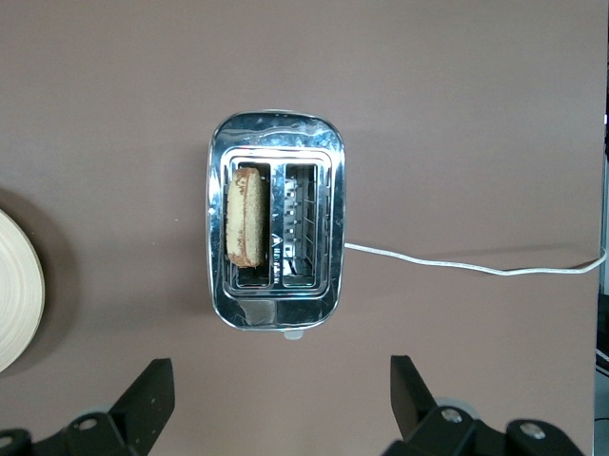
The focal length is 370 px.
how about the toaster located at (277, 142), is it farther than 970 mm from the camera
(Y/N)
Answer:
N
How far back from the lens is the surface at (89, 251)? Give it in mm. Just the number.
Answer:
559
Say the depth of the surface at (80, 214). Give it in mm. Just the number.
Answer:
551
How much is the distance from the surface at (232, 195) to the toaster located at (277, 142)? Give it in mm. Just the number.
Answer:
74
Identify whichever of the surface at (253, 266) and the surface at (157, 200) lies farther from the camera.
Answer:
surface at (157, 200)
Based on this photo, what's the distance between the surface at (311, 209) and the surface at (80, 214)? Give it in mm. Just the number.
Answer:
366
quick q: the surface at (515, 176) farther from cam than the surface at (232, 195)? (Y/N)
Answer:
Y
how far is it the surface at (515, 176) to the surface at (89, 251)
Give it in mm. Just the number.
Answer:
708
